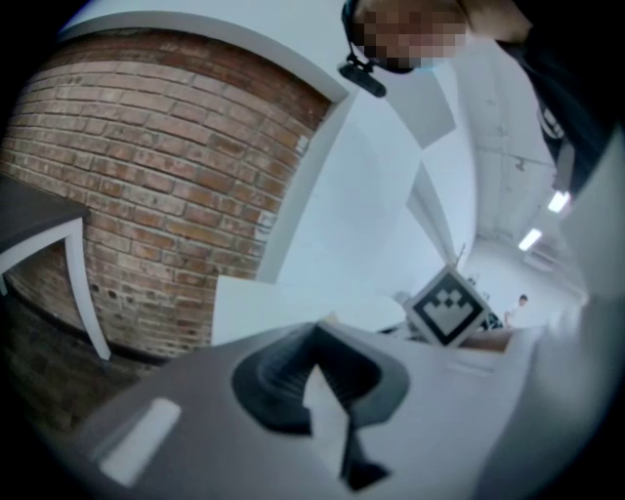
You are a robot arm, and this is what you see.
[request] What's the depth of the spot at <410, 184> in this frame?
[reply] 53.0 cm
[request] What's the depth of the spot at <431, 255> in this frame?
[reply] 146.5 cm
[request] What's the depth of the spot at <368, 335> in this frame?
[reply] 8.0 cm
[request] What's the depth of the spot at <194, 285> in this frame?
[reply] 45.3 cm
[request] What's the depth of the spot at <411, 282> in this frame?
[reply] 140.2 cm
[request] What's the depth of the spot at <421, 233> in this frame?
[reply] 114.6 cm
